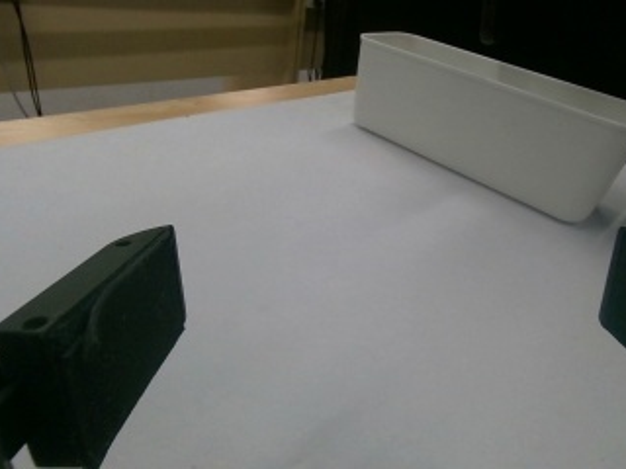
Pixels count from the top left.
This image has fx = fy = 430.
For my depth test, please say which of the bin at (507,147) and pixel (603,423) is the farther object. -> The bin at (507,147)
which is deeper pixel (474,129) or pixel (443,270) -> Pixel (474,129)
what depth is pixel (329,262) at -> 27.7 centimetres
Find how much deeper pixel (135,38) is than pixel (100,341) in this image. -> 135.2 centimetres
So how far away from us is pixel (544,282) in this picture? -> 28.5 centimetres
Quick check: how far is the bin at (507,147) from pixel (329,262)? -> 20.4 centimetres
